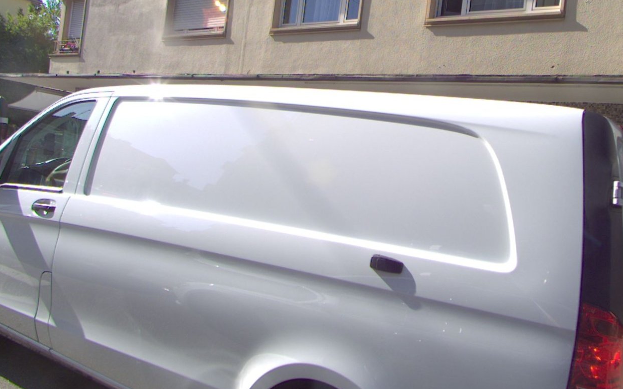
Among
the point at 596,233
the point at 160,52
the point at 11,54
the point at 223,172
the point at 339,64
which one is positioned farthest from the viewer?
the point at 11,54

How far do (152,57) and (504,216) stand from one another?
13.0 m

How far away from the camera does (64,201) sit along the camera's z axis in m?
3.02

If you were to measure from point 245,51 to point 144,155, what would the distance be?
8910mm

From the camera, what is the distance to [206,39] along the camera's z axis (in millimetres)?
11918

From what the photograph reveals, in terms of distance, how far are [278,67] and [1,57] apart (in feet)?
116

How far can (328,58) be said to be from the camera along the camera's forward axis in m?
9.69

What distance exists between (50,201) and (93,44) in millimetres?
13409

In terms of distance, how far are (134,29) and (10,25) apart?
37.5 m

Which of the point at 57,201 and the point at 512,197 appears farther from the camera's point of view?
the point at 57,201

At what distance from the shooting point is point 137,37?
1366 centimetres

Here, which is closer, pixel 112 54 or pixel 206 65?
pixel 206 65

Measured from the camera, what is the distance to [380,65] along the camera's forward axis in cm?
891

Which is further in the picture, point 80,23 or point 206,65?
point 80,23

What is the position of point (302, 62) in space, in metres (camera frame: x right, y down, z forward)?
(-0.14, -2.57, 10.07)

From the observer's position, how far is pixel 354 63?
930 centimetres

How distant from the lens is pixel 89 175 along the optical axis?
2.95 metres

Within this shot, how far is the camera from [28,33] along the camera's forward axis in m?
38.0

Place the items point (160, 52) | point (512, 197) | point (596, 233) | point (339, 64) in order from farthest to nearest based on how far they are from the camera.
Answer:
point (160, 52), point (339, 64), point (512, 197), point (596, 233)

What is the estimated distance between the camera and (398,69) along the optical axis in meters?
8.66

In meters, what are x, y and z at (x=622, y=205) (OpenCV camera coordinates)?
(0.86, 0.03, 1.27)

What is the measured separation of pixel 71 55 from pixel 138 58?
3.23 m

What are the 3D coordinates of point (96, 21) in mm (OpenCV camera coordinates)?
(-6012, -4748, 14943)
